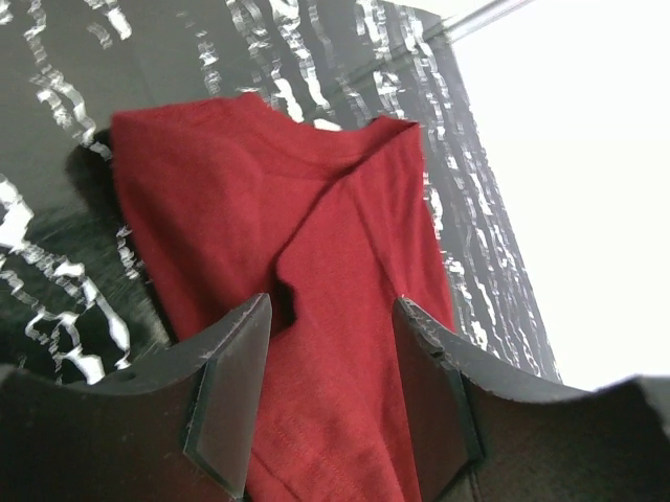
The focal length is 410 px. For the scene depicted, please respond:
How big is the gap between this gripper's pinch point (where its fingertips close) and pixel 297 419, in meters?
0.069

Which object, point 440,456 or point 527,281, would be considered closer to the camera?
point 440,456

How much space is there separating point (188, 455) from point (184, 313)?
10.2 cm

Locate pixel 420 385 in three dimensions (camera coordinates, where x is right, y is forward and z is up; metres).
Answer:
(0.022, 0.108, -0.035)

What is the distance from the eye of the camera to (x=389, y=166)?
0.313 meters

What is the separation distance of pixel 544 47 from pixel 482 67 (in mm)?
86

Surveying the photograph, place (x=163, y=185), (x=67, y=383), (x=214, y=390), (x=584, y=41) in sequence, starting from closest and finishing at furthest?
(x=214, y=390) → (x=67, y=383) → (x=163, y=185) → (x=584, y=41)

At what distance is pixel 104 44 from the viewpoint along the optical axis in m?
0.167

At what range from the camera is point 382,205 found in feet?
0.969

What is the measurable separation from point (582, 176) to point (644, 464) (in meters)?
0.673

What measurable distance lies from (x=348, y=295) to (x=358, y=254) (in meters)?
0.031

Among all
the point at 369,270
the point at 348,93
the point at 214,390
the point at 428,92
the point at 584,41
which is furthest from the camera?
the point at 584,41

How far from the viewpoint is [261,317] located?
13.1 centimetres

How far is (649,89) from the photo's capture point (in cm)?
52.7

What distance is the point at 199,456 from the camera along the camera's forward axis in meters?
0.076

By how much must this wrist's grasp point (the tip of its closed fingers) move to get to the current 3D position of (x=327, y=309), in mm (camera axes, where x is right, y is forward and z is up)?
(-3, 77, -11)

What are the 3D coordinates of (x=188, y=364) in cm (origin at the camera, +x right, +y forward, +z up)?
(-3.0, 8.4, -2.3)

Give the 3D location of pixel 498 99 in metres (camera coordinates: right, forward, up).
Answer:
(0.247, 0.617, 0.236)

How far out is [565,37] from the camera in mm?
549

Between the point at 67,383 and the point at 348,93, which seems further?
the point at 348,93

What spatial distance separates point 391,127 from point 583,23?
0.397 m

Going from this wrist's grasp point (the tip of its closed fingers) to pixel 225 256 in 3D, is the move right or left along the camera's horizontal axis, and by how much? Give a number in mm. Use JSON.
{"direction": "left", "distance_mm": 45}

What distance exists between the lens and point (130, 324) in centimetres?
15.2

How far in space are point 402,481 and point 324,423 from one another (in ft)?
0.296

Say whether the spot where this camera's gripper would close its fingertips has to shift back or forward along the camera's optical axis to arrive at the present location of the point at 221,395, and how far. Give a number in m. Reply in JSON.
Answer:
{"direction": "back", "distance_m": 0.061}

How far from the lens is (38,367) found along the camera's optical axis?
0.418 feet
